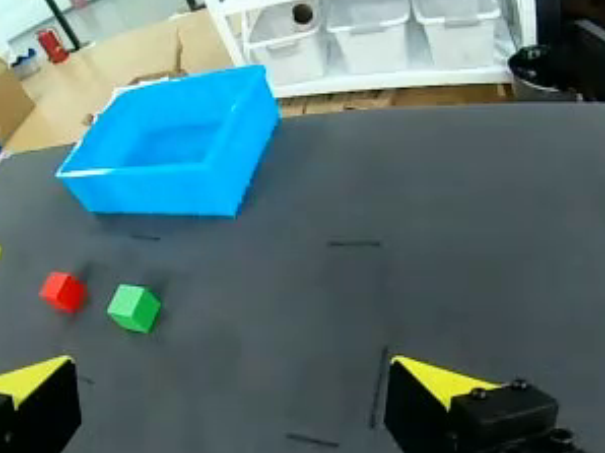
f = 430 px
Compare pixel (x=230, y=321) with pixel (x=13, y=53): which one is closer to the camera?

Pixel (x=230, y=321) is nearer the lens.

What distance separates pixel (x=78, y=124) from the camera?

Approximately 2.30 m.

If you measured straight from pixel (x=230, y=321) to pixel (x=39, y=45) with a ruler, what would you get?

4.51 m

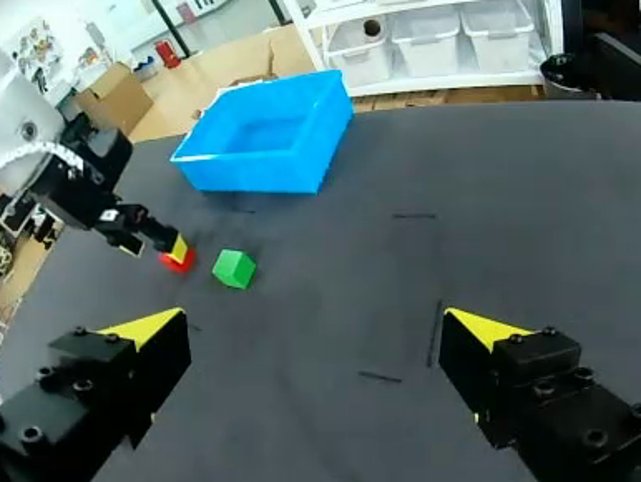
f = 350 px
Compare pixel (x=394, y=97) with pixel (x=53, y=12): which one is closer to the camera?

Pixel (x=394, y=97) is nearer the lens.

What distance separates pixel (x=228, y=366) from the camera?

Approximately 0.32 m.

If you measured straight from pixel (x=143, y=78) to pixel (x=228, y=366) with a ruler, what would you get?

4.63 m

